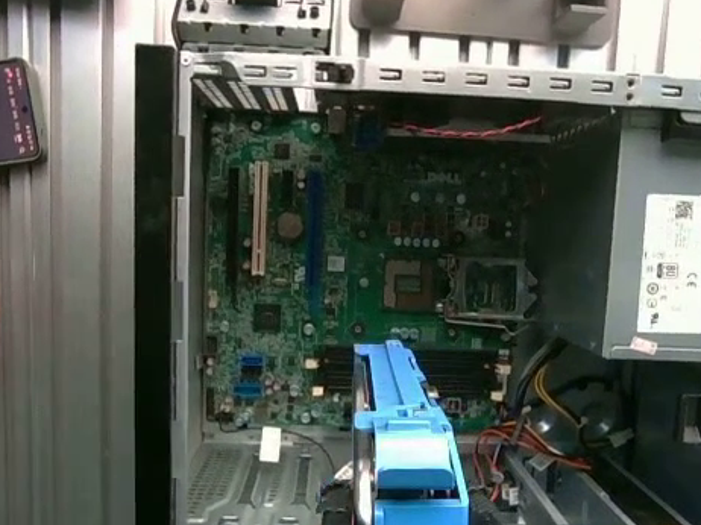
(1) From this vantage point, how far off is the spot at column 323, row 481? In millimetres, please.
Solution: 421
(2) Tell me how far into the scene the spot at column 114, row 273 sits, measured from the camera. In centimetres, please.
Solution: 48
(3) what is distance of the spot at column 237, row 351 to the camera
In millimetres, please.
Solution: 472
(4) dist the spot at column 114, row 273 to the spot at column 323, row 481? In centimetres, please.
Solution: 23
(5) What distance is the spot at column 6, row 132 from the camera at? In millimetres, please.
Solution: 464
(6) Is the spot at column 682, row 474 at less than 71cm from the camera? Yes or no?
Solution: Yes.
